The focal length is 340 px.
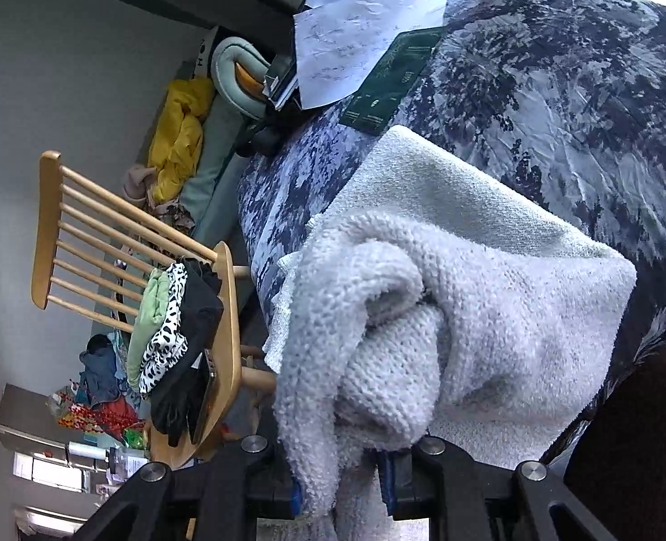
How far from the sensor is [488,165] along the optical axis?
260 mm

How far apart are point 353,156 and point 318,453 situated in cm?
41.7

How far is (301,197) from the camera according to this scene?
1.682ft

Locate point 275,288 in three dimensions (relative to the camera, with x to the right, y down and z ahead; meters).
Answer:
(-0.082, 0.025, 0.479)

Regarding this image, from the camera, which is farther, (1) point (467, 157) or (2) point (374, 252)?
(1) point (467, 157)

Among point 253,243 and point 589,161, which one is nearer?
point 589,161

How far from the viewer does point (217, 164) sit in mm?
1078

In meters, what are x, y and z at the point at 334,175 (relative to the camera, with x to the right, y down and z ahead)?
(0.002, -0.133, 0.453)

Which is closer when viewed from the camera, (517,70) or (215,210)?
(517,70)

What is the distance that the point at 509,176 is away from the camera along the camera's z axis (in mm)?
241

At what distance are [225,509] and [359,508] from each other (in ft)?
0.139

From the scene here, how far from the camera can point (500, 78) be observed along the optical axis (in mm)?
268

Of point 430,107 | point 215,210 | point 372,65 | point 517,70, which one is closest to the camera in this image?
point 517,70

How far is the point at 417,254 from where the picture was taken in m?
0.067

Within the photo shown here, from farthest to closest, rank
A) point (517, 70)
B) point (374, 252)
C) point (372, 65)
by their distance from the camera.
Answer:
1. point (372, 65)
2. point (517, 70)
3. point (374, 252)

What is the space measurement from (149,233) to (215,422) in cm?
41.3

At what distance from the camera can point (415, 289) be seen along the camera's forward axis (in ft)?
0.214

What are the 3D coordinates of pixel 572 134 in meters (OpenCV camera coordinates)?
(0.187, -0.111, 0.198)

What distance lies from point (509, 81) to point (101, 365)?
2404 millimetres

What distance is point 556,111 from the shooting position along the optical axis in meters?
0.214

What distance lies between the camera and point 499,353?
0.236 feet

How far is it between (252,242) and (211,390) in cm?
27.9

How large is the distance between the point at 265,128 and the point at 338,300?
2.364 feet
